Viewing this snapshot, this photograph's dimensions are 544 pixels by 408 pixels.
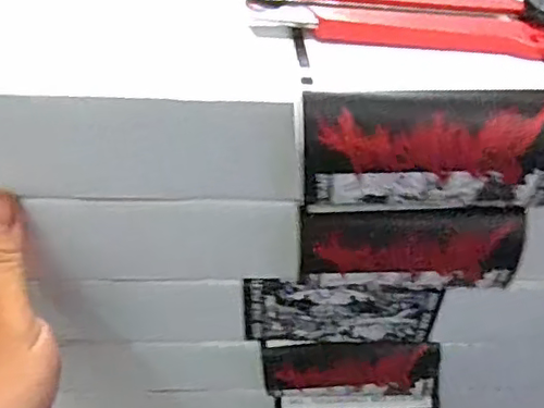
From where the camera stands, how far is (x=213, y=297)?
32.2 cm

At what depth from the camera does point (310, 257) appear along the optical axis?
272mm

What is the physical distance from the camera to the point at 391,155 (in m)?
0.233

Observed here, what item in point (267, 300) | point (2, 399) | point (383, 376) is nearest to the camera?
point (2, 399)

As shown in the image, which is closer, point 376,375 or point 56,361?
point 56,361

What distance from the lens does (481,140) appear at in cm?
23.1

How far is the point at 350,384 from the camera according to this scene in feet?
1.183

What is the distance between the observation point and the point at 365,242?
0.889 feet

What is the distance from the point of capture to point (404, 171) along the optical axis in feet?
0.784

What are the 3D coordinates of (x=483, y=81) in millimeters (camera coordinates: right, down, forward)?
(83, -48, 246)

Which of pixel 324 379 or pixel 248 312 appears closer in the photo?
pixel 248 312

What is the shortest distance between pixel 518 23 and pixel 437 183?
7.2 centimetres

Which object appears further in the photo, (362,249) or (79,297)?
(79,297)

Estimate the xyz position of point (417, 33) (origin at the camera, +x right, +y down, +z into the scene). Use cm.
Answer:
(5.9, -6.9, 26.0)

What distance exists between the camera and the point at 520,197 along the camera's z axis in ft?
0.814

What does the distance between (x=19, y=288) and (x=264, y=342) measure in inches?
5.37

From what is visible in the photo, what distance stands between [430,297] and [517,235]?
5.9cm

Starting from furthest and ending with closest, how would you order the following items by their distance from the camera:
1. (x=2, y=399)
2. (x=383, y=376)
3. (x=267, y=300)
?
(x=383, y=376) > (x=267, y=300) > (x=2, y=399)

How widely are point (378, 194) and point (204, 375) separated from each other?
17.1 cm

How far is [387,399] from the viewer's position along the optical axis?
15.17 inches

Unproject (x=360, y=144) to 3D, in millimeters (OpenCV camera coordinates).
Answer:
(32, -21, 231)

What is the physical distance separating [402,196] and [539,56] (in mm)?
77

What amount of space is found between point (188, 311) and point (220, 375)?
0.168 feet
